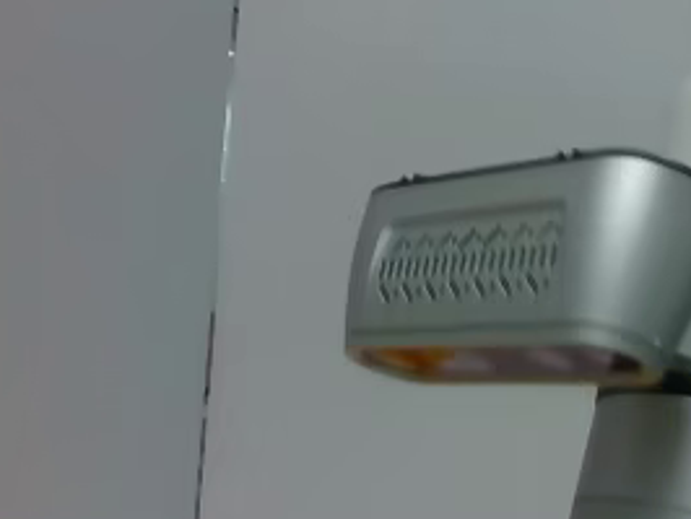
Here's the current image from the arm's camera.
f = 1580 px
Could you check if the point at (224, 11) is closer to the camera than 49 centimeters?
no
Could you check if the point at (141, 40) is closer to the camera than 55 centimeters?
no
Could you check if the point at (219, 476) is closer to the camera than 73 centimeters?
no
Could you check if the point at (32, 198) is closer to the camera than 200 centimeters?
yes
Could you check if the point at (55, 372) is closer to the camera than 40 centimeters?
no
